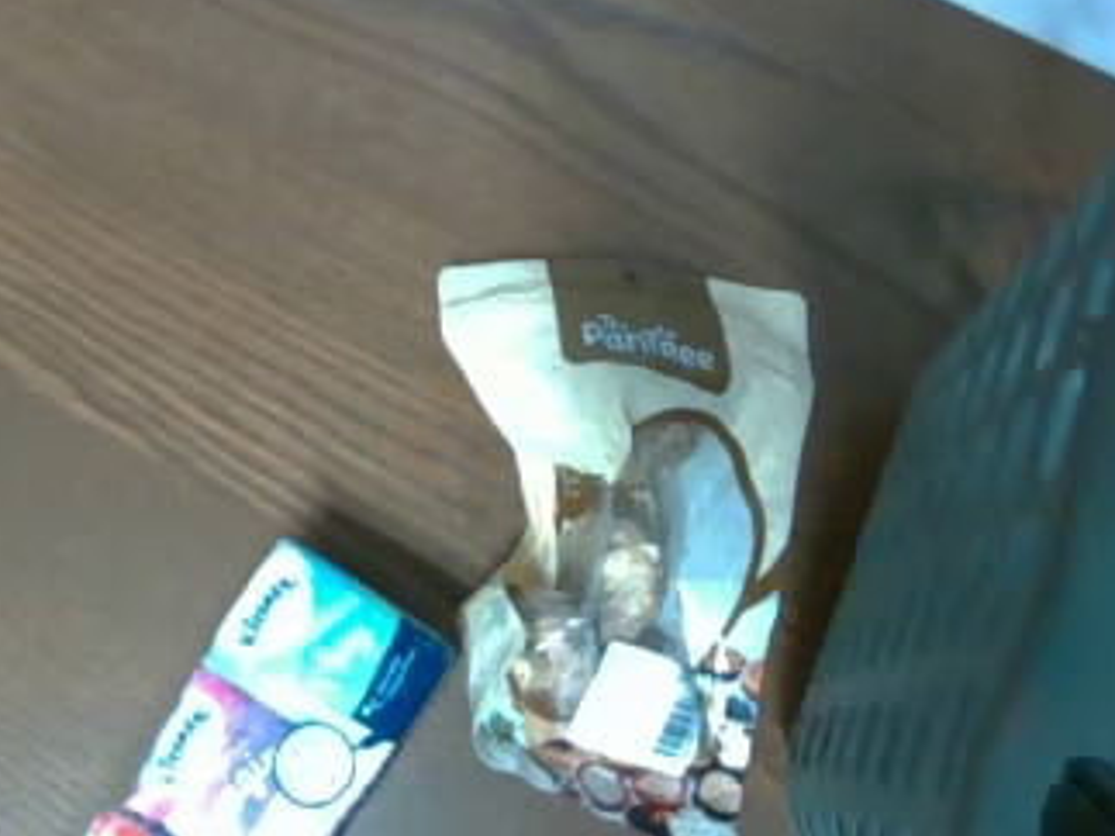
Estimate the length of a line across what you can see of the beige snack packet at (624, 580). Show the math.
Real size ≈ 21.5 cm
Endpoints: (624, 264), (624, 820)
Apparent size = 820 - 264 = 556 px
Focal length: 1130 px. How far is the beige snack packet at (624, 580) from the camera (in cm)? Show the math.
Depth = focal length * real size / apparent size = 1130 * 21.5 / 556 = 43.7 cm
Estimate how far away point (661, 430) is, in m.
0.412
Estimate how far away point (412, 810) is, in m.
0.423
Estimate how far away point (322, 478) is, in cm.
45.5
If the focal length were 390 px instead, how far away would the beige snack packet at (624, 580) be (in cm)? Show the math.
Depth = focal length * real size / apparent size = 390 * 21.5 / 556 = 15.1 cm
